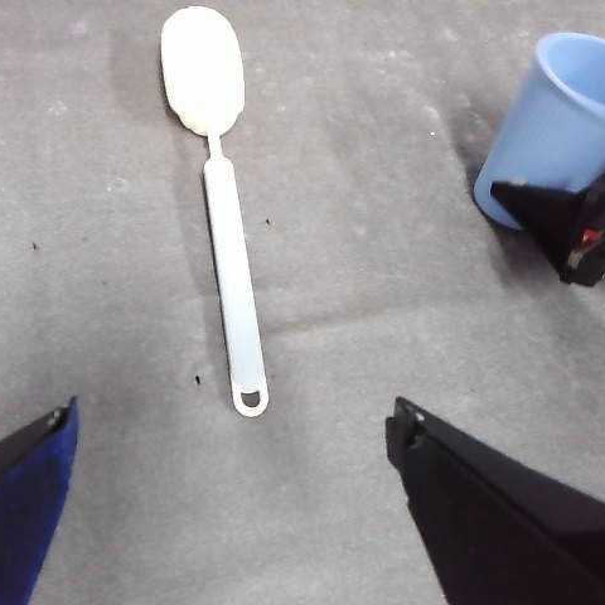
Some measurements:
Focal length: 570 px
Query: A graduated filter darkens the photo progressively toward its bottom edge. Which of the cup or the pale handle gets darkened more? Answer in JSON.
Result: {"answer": "the pale handle"}
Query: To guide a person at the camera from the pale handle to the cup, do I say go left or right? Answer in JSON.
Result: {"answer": "right"}
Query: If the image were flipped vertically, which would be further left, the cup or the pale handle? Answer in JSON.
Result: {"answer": "the pale handle"}
